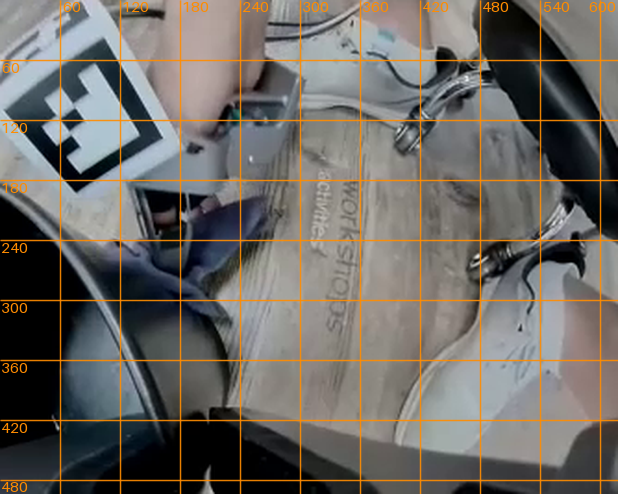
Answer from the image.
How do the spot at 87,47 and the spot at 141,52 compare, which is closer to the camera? the spot at 87,47
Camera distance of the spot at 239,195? roughly 340 millimetres
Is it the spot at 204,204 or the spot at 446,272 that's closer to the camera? the spot at 204,204
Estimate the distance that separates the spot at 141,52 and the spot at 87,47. roughly 452 millimetres
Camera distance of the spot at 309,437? roughly 78 millimetres
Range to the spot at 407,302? roughly 355 millimetres
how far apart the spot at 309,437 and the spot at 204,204 roughly 205 millimetres
